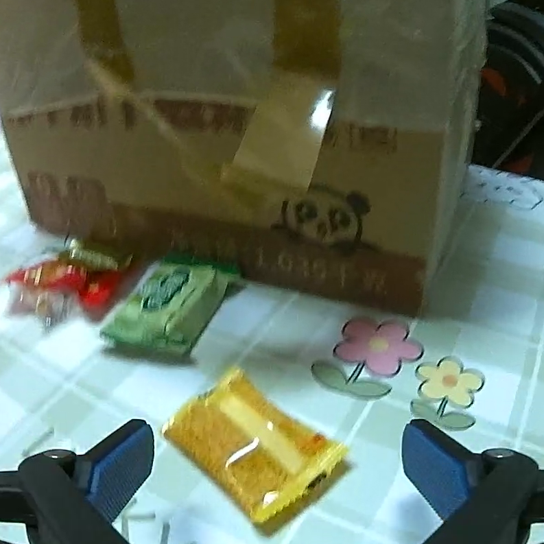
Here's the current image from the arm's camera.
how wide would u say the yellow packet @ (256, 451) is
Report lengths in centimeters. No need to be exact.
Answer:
Approximately 4 centimeters.
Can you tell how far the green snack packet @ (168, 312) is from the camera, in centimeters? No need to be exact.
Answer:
Approximately 24 centimeters.
